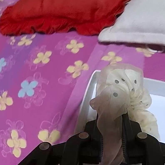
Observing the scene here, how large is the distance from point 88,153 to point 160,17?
289 millimetres

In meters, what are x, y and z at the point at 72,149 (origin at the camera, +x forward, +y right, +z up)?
(0.068, -0.007, -0.038)

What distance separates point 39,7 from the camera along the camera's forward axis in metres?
0.284

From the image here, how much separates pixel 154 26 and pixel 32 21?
0.989 ft

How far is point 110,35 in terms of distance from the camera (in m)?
0.253

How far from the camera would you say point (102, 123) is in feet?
0.340

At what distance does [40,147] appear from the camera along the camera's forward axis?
70 millimetres

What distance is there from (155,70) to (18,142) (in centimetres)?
28.1

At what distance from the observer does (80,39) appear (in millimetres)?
282

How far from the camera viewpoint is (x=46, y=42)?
27.8cm

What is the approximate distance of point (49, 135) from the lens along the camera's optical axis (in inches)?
6.67

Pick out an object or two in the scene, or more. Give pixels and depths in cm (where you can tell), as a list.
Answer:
- pink flowered bedspread [15, 91]: 21.3 cm
- cream dotted scrunchie [123, 95]

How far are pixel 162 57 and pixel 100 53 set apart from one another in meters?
0.147

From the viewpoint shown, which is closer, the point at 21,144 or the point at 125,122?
the point at 125,122

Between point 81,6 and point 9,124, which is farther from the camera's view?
point 81,6

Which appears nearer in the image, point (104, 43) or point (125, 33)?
point (125, 33)

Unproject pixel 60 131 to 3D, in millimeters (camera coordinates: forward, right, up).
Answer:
(171, -33, -67)

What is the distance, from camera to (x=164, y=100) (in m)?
0.190
